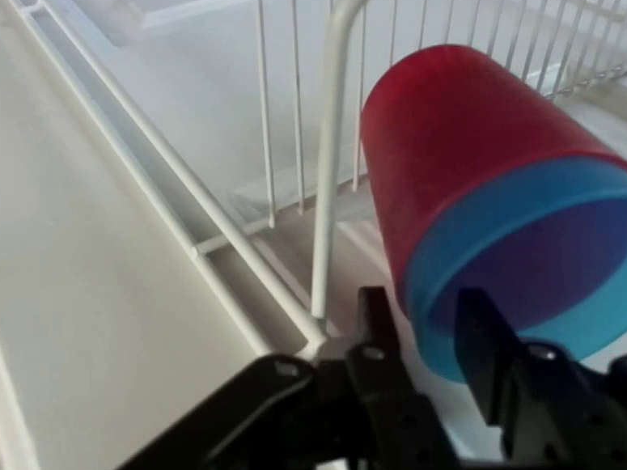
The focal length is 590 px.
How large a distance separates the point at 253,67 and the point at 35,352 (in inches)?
8.80

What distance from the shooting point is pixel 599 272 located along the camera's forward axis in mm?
187

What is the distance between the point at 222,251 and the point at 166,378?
6.3 centimetres

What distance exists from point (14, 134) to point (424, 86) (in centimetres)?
23.0

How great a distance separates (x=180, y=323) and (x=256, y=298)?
0.099 feet

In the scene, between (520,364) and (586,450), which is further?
(520,364)

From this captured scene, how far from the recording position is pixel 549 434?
0.318ft

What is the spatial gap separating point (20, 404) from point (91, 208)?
4.02 inches

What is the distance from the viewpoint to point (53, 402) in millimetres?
198

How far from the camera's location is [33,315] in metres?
0.226

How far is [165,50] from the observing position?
392mm

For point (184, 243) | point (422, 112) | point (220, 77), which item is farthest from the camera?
point (220, 77)

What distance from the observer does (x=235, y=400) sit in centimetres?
10.9

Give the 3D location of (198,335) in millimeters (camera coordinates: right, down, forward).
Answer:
(-42, 37, 217)

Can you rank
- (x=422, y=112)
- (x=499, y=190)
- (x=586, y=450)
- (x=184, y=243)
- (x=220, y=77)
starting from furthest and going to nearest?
(x=220, y=77), (x=184, y=243), (x=422, y=112), (x=499, y=190), (x=586, y=450)

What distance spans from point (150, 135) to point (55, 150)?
0.164 feet

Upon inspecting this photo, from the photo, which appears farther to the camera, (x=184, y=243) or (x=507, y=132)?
(x=184, y=243)

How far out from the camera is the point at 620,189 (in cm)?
14.5

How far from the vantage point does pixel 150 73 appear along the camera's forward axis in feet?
1.210

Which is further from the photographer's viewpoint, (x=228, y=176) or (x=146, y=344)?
(x=228, y=176)

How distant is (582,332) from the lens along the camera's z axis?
0.193m

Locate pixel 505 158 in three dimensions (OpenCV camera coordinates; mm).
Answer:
(50, -20, 155)

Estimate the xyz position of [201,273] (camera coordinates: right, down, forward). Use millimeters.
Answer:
(-45, 16, 239)
